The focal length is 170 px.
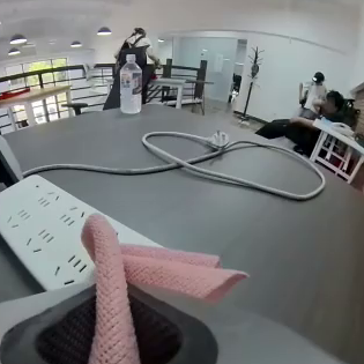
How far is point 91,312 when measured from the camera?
2.48 inches

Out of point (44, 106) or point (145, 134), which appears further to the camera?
point (44, 106)

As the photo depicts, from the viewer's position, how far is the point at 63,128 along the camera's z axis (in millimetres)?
417

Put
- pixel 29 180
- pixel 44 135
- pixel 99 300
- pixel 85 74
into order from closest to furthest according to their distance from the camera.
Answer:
pixel 99 300 < pixel 29 180 < pixel 44 135 < pixel 85 74

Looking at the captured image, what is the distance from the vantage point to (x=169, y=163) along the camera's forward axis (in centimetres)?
32.5

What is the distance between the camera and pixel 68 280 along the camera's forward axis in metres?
0.096

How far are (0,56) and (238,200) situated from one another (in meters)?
5.800

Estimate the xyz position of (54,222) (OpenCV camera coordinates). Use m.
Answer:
(-0.117, 0.038, 0.130)

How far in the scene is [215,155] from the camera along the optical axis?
38.4cm

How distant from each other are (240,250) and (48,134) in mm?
502

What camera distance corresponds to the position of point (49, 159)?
269 millimetres

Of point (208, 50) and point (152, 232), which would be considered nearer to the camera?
point (152, 232)

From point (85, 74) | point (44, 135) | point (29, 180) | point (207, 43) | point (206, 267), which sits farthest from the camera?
point (207, 43)

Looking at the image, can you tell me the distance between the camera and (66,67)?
217.0 centimetres

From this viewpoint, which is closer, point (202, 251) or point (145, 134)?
point (202, 251)

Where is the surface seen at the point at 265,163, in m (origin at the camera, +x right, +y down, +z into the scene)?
(0.190, -0.042, 0.411)

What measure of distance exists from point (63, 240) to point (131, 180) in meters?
0.151

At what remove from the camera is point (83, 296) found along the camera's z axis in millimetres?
64

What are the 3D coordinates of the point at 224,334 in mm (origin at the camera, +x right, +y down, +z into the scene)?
(44, 117, 116)

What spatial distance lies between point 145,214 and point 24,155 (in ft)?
1.004

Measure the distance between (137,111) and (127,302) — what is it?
0.650 m

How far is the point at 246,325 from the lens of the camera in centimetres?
12.6

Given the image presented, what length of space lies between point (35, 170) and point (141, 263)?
256mm
